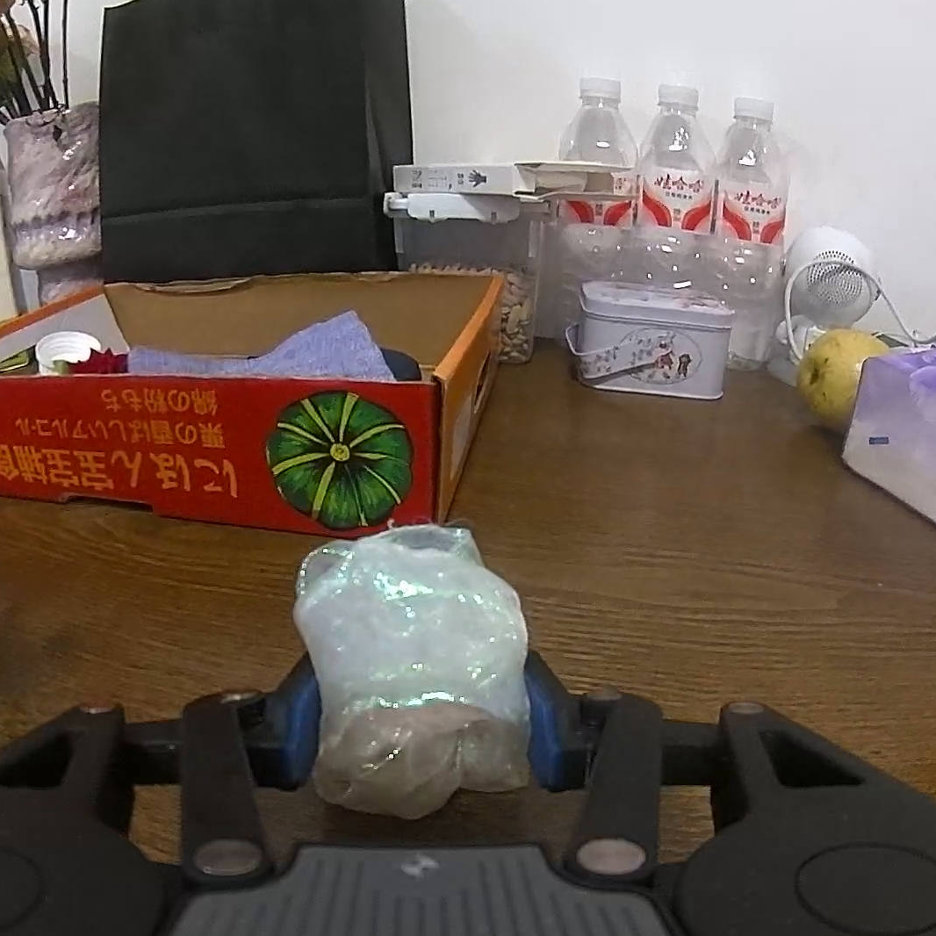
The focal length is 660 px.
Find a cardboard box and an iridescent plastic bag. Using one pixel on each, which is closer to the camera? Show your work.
Cardboard box: at (227, 450), depth ≈ 25.3 cm
Iridescent plastic bag: at (418, 640), depth ≈ 12.2 cm
Comparison: 12.2 < 25.3
Closer to the camera: iridescent plastic bag
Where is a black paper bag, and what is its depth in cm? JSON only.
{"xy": [256, 94], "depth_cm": 39.1}
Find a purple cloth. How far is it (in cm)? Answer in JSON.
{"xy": [334, 347], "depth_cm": 32.7}
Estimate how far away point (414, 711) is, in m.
0.113
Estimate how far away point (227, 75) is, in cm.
38.9
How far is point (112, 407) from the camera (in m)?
0.253
